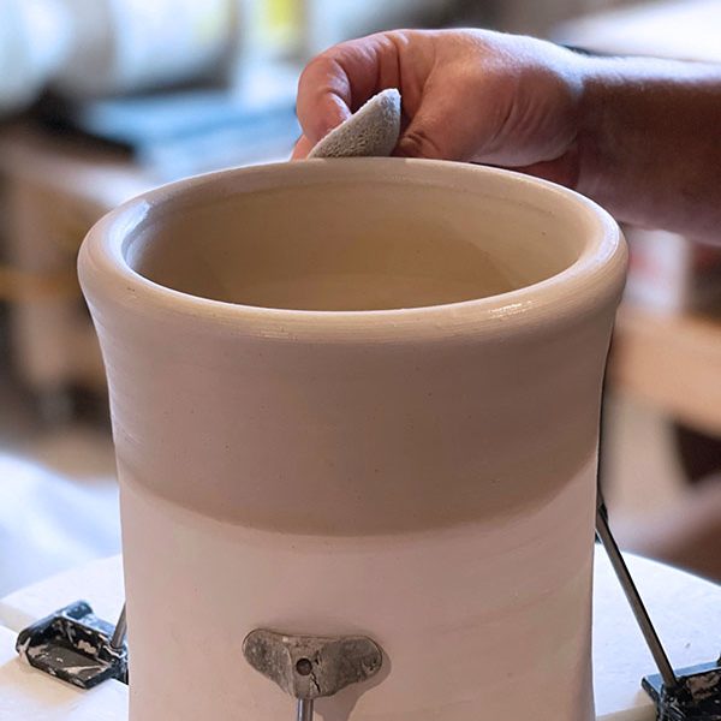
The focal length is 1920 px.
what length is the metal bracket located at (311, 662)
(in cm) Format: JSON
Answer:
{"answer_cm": 4.7}
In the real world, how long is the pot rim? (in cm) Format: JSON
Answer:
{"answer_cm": 19.0}
